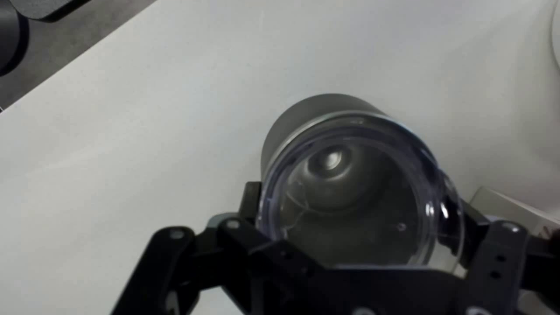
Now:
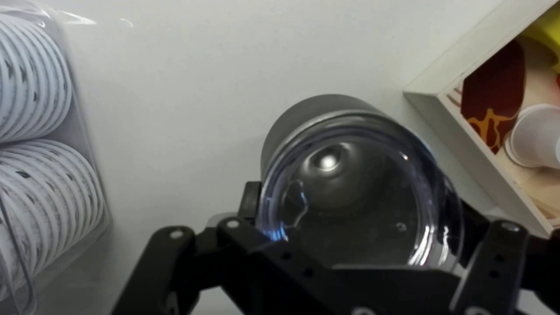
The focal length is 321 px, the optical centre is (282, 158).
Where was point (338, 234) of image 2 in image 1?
moved
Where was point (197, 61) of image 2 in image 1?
out of view
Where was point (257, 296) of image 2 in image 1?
on the gripper
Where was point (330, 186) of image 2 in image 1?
moved
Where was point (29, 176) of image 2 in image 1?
out of view
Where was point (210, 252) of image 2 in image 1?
on the gripper
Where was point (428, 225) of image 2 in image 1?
moved
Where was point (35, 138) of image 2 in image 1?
out of view
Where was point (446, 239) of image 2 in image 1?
moved
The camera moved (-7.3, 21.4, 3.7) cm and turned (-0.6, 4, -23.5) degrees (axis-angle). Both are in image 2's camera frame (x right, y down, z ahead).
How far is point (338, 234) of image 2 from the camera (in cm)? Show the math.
Same point in image 1: it moved, so can't triangulate
Depth by eye ≈ 18.3 cm
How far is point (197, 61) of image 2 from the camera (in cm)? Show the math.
Same point in image 1: out of view, so can't triangulate
Depth by eye ≈ 24.8 cm
